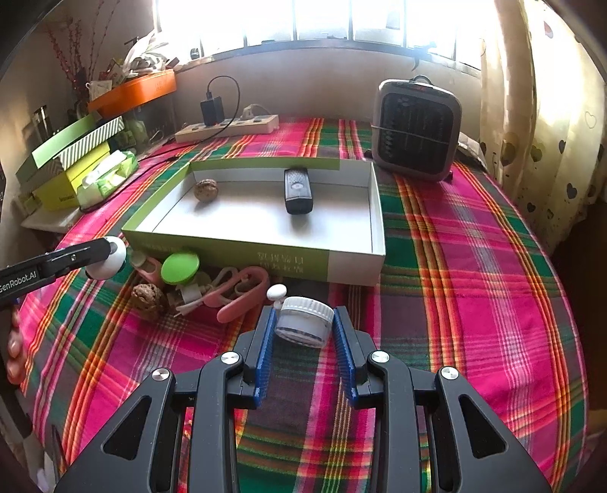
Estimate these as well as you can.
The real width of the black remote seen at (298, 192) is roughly 2.6 cm.
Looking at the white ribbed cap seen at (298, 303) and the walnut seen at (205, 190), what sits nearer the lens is the white ribbed cap.
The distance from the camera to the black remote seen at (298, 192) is 22.2 cm.
